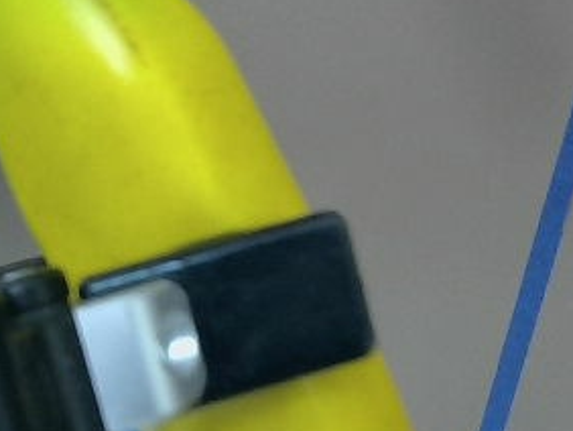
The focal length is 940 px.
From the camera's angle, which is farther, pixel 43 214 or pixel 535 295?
pixel 535 295

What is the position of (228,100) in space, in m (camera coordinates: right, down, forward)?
(-0.008, -0.017, 0.136)

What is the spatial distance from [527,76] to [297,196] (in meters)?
0.23

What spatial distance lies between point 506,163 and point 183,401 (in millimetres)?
270

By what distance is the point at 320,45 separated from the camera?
1.308 ft

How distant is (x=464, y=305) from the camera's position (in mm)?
387

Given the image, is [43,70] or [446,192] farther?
[446,192]

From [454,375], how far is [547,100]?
0.12m

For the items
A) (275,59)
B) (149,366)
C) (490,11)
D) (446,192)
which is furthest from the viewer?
(275,59)

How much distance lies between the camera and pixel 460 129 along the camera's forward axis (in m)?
0.37

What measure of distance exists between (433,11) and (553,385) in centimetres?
15.4

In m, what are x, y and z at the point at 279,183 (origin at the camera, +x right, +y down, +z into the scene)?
(-0.001, -0.005, 0.138)

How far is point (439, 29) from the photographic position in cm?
36.8

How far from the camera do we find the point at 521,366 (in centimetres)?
37.8

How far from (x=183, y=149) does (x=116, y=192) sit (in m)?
0.01

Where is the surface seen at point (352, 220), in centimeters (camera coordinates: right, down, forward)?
(2.9, 0.2, 40.9)

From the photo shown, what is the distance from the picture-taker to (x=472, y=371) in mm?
391

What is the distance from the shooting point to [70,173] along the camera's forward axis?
0.448ft

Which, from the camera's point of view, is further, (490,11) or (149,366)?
(490,11)

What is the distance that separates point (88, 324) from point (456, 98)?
0.917 ft

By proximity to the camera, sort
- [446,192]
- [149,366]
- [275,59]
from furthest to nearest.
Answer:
[275,59] → [446,192] → [149,366]

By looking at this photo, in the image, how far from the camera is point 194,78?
0.437 feet

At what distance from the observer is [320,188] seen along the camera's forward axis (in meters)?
0.41
